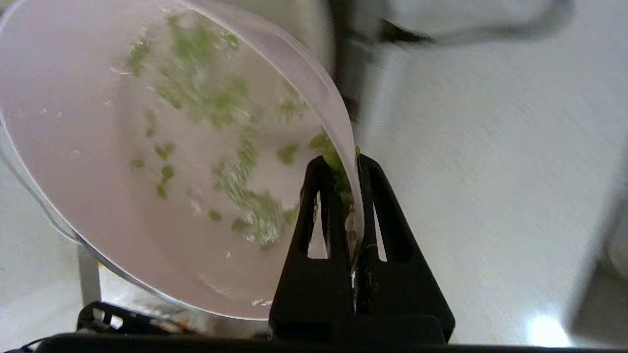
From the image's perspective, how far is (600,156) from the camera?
309mm

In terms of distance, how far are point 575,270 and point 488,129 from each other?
178mm

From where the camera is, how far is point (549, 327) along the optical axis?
356 mm

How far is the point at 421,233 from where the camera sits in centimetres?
38.9

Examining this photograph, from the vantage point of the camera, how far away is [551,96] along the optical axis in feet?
1.033

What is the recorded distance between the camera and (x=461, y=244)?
374 mm

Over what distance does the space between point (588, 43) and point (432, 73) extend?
13.9 cm

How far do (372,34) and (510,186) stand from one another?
0.228m

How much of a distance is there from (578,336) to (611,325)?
34 mm

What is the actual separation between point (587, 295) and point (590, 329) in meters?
0.040

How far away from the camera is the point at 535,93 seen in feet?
1.048

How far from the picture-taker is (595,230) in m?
0.321

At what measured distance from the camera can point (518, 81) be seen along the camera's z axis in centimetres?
32.2

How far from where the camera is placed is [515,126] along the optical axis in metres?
0.331

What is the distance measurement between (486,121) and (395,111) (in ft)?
0.320

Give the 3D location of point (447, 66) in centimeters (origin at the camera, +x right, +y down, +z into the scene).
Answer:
(14.2, -12.1, 34.3)

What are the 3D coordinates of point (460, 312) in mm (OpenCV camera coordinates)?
(179, 168, 389)

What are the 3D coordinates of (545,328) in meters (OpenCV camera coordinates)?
(0.262, 0.173, 0.358)
